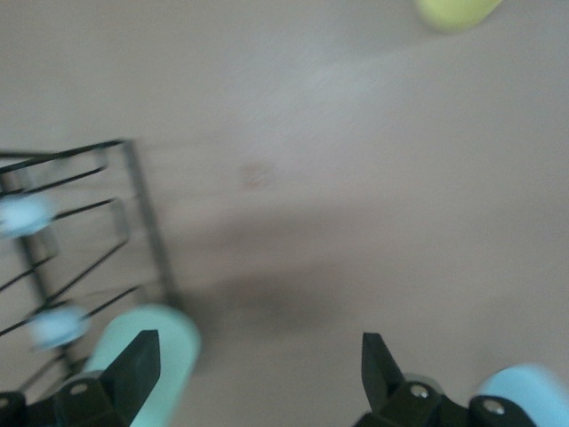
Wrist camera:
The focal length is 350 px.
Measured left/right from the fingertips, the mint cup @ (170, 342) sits 3.3 inches to the left.
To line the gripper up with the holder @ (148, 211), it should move 4.8 inches to the left and 1.7 inches up.
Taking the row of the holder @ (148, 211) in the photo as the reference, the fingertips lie below it.
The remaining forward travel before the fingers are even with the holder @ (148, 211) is 7.0 inches.
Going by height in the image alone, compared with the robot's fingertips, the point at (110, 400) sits lower.
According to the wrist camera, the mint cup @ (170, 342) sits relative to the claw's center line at 2.4 inches down.
